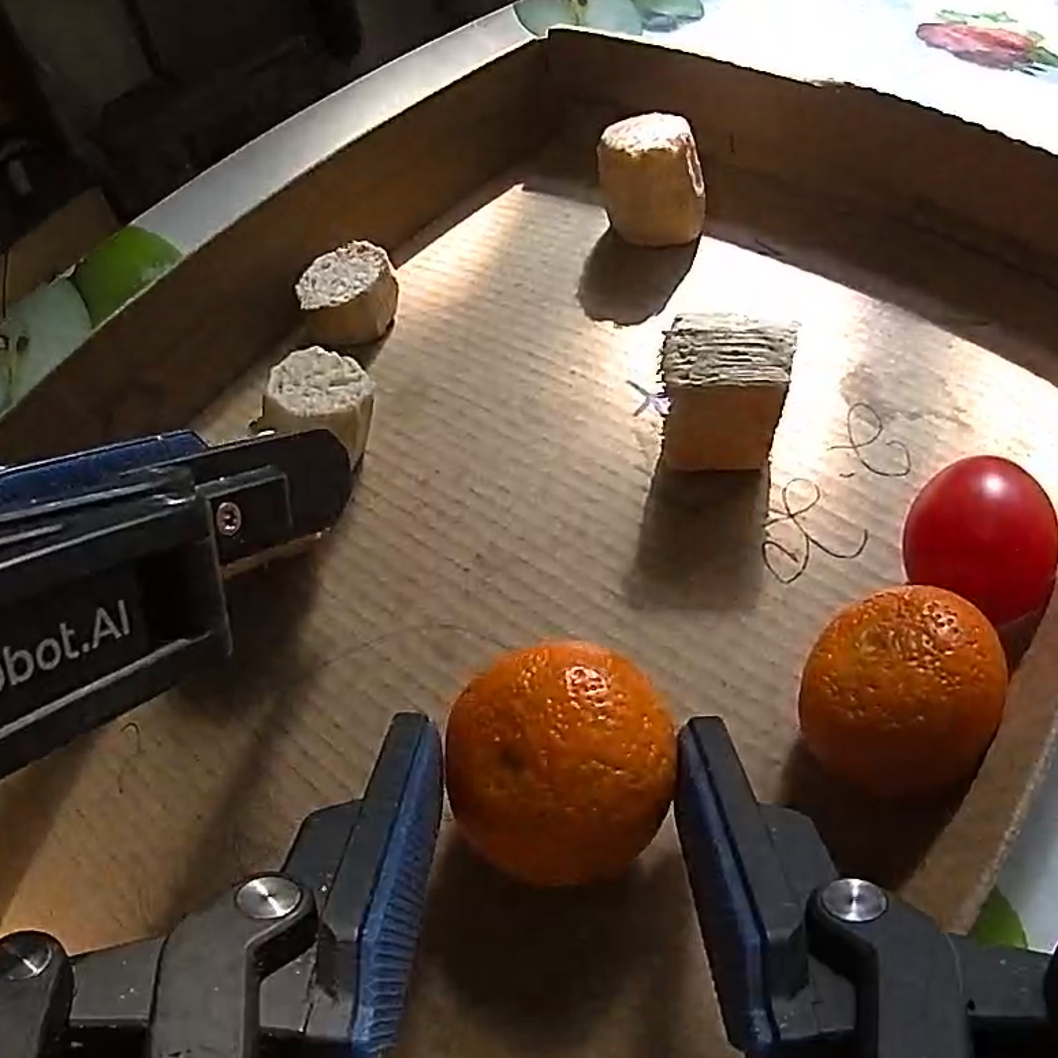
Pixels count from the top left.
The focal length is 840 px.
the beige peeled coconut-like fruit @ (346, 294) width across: 2.4 centimeters
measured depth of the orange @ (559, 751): 10.6 centimeters
